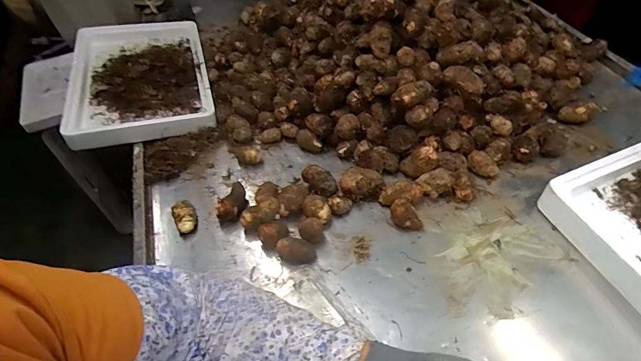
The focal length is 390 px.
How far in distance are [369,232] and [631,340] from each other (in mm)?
391

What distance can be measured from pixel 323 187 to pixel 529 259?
36.3cm

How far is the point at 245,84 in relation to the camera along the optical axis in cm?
96.4

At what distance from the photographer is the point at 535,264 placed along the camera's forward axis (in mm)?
609

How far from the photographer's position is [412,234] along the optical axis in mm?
661

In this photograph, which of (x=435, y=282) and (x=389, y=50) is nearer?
(x=435, y=282)

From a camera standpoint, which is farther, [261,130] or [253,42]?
[253,42]

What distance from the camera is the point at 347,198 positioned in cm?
70.4

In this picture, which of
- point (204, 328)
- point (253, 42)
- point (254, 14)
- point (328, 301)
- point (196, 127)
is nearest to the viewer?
point (204, 328)

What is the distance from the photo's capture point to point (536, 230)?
0.651 metres

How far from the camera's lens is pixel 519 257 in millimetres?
618

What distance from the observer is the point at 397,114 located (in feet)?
2.426

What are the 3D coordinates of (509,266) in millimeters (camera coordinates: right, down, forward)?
(297, 135, 608)

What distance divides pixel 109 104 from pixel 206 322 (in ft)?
2.400

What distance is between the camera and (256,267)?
2.151 feet

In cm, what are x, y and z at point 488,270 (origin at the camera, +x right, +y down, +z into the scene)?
(26.3, 14.1, 60.7)

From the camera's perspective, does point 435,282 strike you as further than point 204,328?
Yes

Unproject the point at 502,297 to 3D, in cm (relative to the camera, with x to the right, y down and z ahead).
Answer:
(27.3, 17.4, 57.9)

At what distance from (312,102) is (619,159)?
0.565m

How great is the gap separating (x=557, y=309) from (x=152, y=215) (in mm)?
704

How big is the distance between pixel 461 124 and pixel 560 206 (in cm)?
23.9

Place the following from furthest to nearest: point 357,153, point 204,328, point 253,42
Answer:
point 253,42, point 357,153, point 204,328

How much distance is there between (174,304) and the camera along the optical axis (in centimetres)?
34.1
